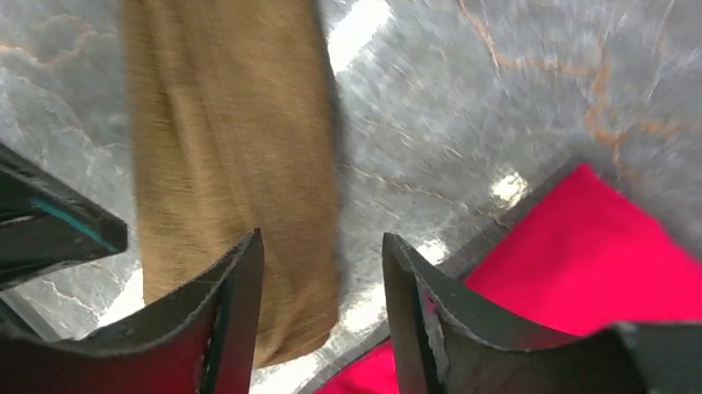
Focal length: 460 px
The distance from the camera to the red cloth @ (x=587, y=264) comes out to 0.158m.
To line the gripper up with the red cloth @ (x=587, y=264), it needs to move 0.093m right.
